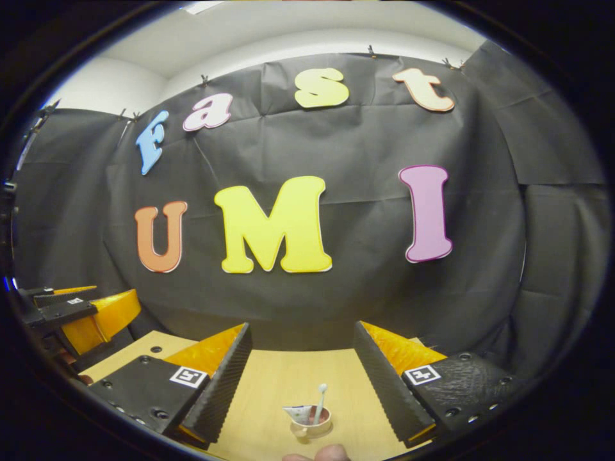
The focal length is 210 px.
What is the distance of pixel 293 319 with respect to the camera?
59.5cm

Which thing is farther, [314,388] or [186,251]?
[186,251]

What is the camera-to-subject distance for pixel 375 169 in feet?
1.824

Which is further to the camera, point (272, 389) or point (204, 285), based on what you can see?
point (204, 285)

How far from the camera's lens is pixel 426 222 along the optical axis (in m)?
0.529

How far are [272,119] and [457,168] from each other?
2.095 feet

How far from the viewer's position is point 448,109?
1.612ft

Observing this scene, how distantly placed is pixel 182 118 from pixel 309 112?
552 mm

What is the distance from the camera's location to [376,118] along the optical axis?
561 mm

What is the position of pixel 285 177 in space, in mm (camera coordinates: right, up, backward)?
(-64, 176, -582)

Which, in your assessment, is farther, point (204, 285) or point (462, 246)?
point (204, 285)

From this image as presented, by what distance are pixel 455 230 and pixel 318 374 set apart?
26.52 inches

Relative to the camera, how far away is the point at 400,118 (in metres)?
0.545

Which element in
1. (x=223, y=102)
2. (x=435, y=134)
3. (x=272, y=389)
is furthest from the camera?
(x=223, y=102)

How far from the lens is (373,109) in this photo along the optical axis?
564mm

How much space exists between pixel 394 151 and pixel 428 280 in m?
0.468

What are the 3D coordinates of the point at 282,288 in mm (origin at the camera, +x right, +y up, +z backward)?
(-75, -196, -586)

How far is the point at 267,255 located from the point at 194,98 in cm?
86.4

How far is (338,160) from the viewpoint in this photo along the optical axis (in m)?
0.569

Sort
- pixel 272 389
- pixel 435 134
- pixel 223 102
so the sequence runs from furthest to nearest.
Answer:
pixel 223 102, pixel 435 134, pixel 272 389

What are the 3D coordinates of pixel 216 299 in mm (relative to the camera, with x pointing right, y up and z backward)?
(-305, -264, -607)

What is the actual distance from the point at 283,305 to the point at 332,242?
26.2 centimetres

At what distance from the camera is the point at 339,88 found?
578 millimetres
